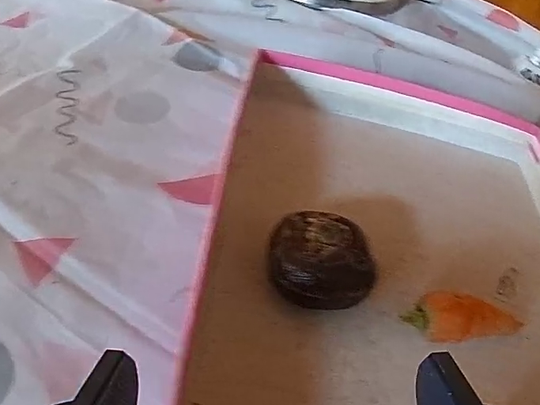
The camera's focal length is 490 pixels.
Is the carrot most distant from the left or right edge of the photo? Answer: Left.
Would denying that the dark brown fruit @ (321, 260) is to the left of the carrot be a mistake? Answer: Yes.
